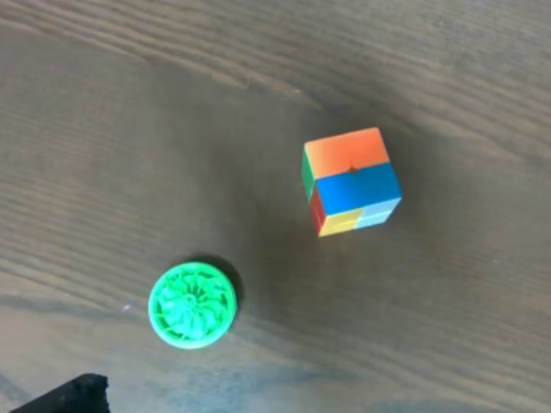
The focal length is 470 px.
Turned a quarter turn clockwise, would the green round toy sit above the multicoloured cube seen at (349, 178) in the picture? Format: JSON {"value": "yes"}
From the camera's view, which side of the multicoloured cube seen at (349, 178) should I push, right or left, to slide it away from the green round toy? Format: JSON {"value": "left"}
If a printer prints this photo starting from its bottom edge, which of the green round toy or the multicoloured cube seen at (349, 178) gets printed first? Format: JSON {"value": "the green round toy"}
